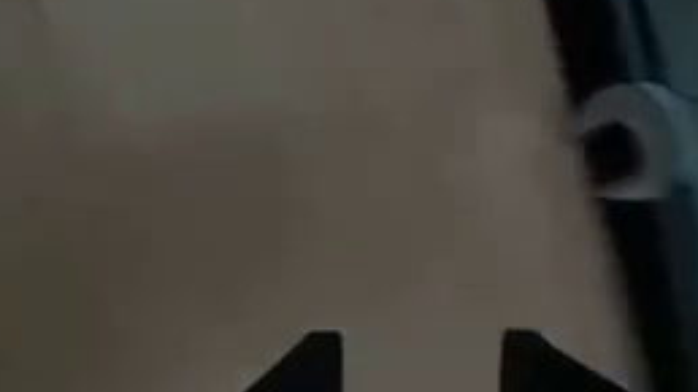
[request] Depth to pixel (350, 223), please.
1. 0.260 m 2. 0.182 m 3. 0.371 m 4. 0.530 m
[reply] 2.
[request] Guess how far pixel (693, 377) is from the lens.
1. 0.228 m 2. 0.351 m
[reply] 1.
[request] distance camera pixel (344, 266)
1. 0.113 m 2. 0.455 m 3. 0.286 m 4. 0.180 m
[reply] 4.
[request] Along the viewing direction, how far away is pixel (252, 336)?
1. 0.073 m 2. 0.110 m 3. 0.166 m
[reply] 3.
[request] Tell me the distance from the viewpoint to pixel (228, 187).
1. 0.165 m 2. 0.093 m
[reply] 1.
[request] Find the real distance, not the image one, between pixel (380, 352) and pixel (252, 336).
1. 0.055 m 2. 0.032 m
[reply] 2.
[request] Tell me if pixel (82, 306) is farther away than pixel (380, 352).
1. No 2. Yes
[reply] 1.
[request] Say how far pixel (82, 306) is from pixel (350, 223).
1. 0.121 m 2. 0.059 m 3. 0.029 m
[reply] 2.
